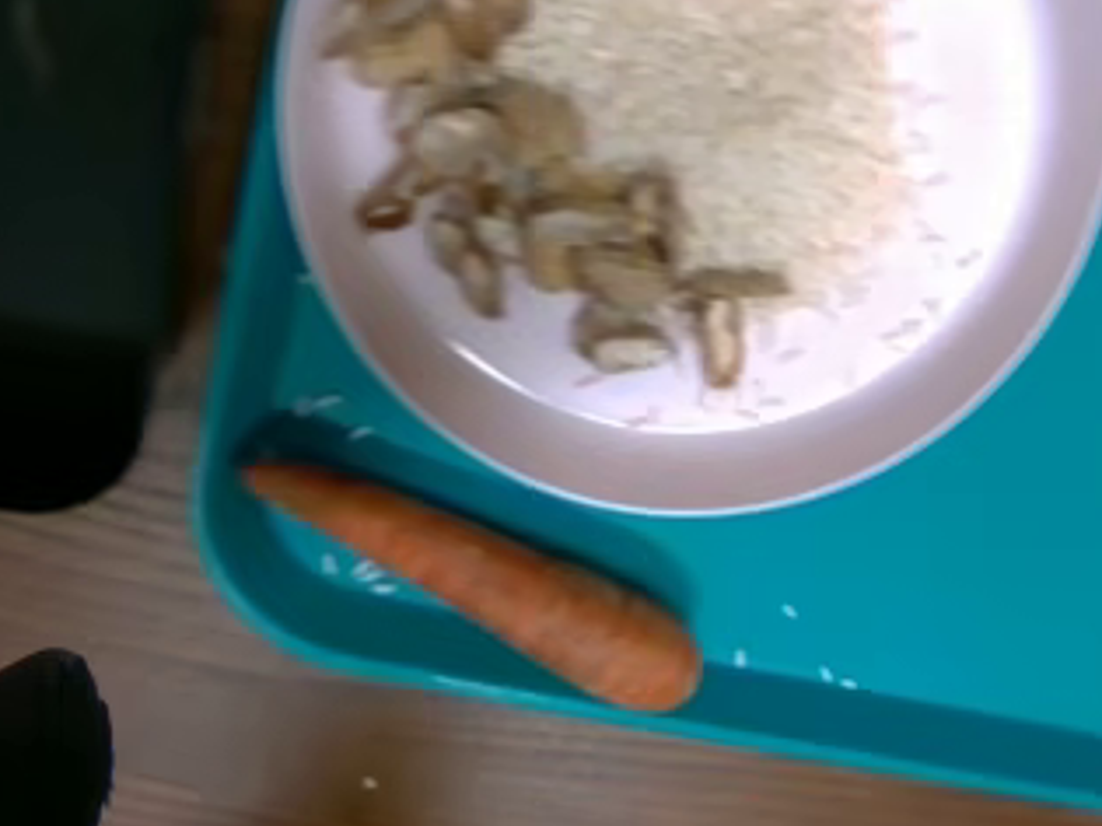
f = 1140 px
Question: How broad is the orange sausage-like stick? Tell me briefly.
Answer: roughly 0.021 m

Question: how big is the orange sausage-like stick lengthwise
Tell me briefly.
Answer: 0.122 m end to end.

